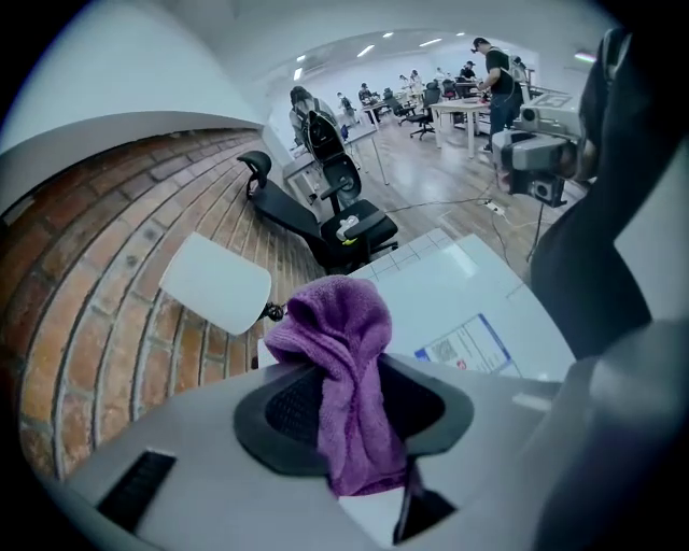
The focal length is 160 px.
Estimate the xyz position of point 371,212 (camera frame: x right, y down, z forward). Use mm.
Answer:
(181, -448, 1127)

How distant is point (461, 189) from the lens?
4.976 feet

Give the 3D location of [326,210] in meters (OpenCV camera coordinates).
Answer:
(-0.292, -0.926, 2.249)

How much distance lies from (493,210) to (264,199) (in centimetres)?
191.6

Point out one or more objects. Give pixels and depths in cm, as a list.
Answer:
- cloth (341, 344): 8.6 cm

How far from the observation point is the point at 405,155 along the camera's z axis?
7.992ft

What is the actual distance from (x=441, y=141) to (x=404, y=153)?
84.8cm

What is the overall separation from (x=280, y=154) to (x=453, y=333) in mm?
2909

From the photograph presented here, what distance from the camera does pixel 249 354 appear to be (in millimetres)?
360

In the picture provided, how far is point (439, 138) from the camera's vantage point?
2228 mm

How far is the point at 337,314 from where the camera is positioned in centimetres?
9.3

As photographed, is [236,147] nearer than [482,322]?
No

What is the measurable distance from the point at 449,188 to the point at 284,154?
2373 millimetres

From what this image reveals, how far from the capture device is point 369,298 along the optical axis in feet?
0.317

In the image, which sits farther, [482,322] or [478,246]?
[478,246]

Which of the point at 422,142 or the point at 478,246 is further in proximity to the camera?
the point at 422,142

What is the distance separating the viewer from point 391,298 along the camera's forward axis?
153 mm

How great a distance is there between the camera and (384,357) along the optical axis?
0.089 metres
